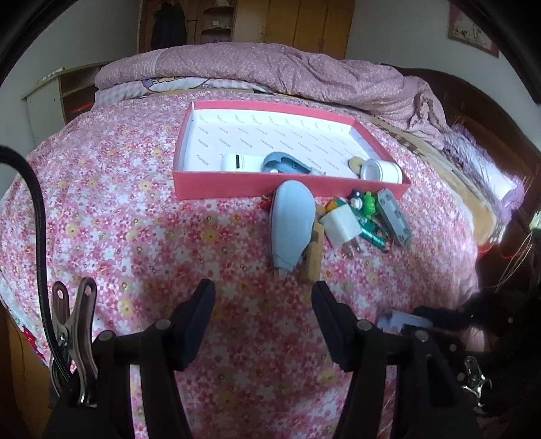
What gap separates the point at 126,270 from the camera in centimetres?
13.1

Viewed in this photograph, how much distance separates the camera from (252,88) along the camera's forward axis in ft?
2.160

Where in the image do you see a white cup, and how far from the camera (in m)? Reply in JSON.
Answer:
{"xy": [380, 171], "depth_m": 0.203}

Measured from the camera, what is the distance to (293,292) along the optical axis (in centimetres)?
14.5

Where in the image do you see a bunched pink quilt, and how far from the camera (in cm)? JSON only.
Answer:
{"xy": [304, 71], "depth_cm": 62.8}

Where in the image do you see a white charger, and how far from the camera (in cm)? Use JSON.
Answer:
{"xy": [340, 226], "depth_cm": 16.0}

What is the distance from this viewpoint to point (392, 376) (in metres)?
0.110

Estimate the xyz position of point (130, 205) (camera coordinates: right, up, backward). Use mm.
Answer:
(-123, 23, -165)

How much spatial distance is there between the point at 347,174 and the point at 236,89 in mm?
643

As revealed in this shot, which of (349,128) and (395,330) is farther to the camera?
(349,128)

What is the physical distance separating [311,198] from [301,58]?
2.732 feet

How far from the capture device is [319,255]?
0.157 metres

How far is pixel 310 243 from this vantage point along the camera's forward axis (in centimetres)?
16.2

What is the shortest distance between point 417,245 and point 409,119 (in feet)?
2.982

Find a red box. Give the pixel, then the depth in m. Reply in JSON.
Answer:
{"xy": [237, 189], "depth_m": 0.180}

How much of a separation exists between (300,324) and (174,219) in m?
0.129

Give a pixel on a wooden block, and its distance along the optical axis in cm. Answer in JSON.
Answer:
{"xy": [313, 257], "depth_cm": 15.5}

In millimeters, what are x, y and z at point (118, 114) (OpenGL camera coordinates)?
(-288, 234, -293)

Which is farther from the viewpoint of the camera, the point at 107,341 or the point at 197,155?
the point at 197,155

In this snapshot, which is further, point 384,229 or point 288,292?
point 384,229

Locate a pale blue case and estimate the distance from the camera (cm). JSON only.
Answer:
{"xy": [291, 226], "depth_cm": 15.5}

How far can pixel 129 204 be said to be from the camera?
6.54 inches

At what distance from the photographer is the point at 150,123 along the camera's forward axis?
0.836 ft
